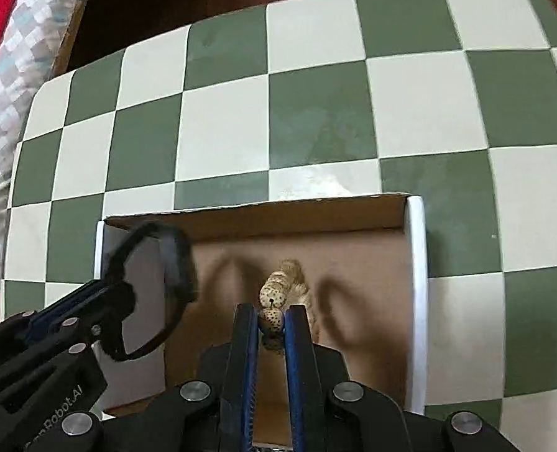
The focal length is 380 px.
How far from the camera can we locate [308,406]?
74 millimetres

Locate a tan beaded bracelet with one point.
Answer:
[283, 287]

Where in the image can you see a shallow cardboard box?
[416, 269]

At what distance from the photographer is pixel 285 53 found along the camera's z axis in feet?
0.92

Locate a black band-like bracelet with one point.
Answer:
[165, 287]

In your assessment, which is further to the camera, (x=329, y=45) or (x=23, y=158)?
(x=23, y=158)

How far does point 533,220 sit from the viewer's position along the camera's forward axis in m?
0.21

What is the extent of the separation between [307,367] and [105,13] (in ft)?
4.33

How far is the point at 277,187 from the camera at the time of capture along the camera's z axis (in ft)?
0.86

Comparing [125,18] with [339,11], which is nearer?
[339,11]

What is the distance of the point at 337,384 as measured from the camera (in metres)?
0.08

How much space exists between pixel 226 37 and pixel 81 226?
21.1 cm

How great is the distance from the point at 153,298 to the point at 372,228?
0.514 feet

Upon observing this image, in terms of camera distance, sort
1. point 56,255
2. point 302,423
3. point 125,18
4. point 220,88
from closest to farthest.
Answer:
point 302,423, point 220,88, point 56,255, point 125,18

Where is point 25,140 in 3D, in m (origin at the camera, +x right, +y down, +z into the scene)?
(-0.294, -0.098, 0.368)

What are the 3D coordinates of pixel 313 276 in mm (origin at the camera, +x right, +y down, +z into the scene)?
(22, 32, 242)

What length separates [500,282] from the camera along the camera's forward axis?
20.8 centimetres

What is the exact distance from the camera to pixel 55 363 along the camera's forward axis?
111mm

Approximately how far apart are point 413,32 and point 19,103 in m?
0.48

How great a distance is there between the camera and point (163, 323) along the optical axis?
0.875ft
